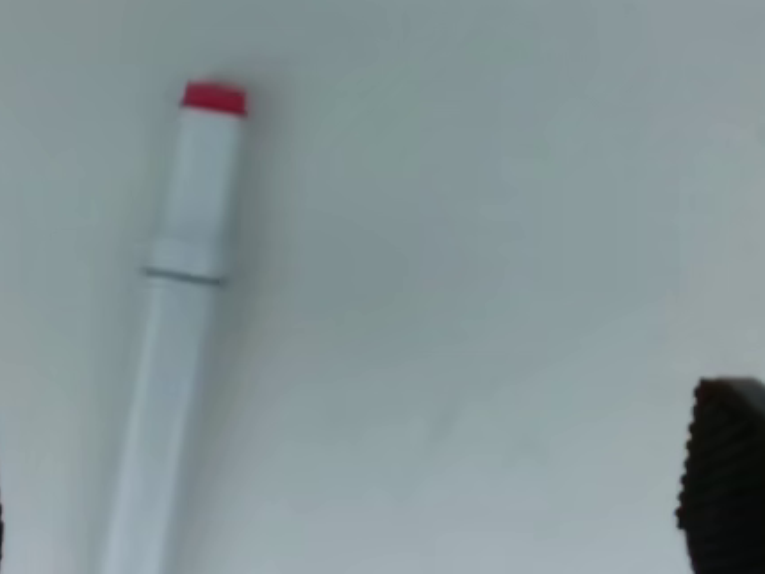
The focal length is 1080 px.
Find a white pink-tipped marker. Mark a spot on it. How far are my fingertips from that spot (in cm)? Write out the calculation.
Where the fingertips would meet: pixel (344, 420), depth ~ 12.4 cm
White pink-tipped marker: pixel (189, 291), depth ~ 19.7 cm
Forward = object depth - fingertip depth = 19.7 - 12.4 = 7.3 cm
Right of the fingertips ~ -2.6 cm
Down from the fingertips ~ -0.6 cm
Distance = sqrt(forward**2 + right**2 + down**2) = sqrt(7.3**2 + (-2.6)**2 + (-0.6)**2) = 7.8 cm
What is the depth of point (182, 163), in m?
0.20
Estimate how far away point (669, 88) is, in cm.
21.8
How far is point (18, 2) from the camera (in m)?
0.21
